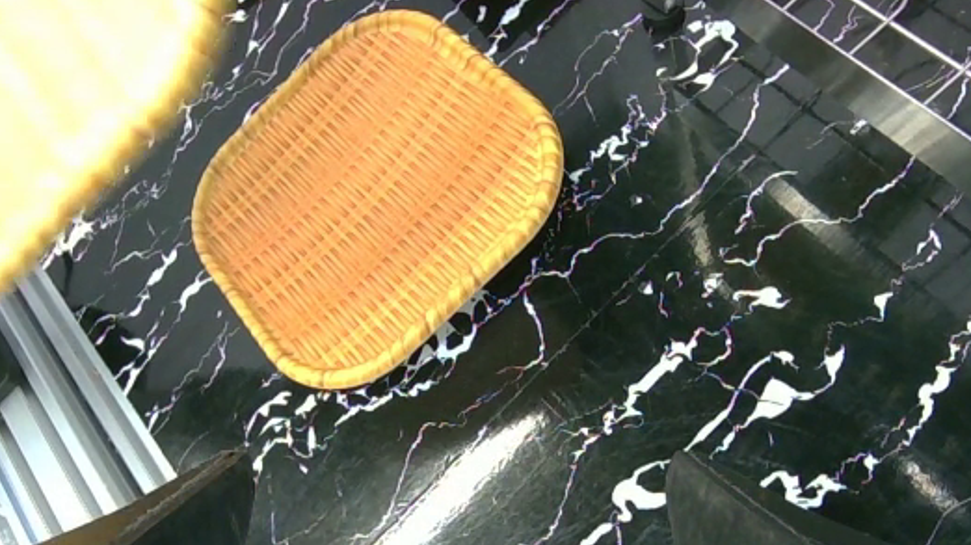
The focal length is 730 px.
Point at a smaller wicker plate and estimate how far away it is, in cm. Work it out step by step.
Position in the image: (376, 199)
Opposite edges: (243, 324), (498, 69)
Apparent size = sqrt((498 - 243)^2 + (324 - 69)^2) = 361 px
True size ≈ 19.9 cm
Depth = focal length * true size / apparent size = 730 * 19.9 / 361 = 40.2 cm
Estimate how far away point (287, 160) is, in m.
0.44
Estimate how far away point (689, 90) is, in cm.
37.8
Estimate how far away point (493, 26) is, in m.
0.43
